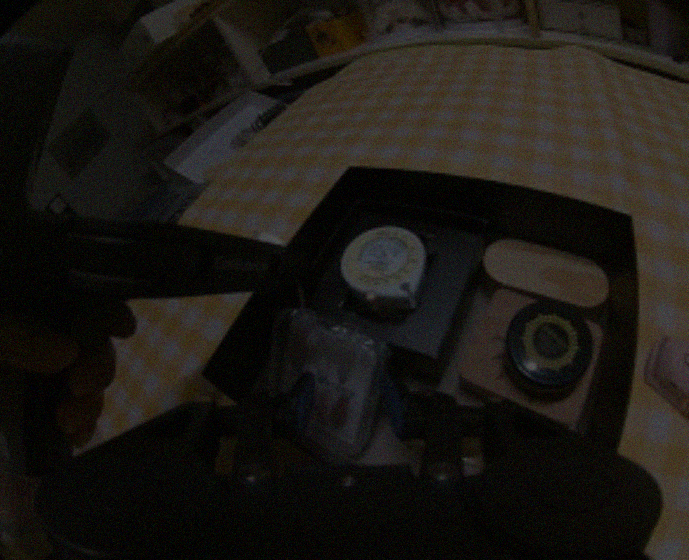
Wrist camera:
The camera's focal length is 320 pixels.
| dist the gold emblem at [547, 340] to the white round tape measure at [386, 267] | 10.2 centimetres. |
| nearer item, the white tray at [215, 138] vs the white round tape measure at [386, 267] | The white round tape measure. |
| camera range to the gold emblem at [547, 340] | 14.1 centimetres. |
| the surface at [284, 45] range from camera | 62.3 centimetres. |
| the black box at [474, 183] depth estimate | 18.5 centimetres. |
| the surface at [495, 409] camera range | 8.2 centimetres. |
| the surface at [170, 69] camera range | 94.5 centimetres. |
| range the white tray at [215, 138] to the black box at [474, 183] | 73.1 centimetres. |
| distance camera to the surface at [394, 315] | 18.9 centimetres. |
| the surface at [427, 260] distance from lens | 20.2 centimetres. |
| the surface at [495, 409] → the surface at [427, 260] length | 13.3 centimetres. |
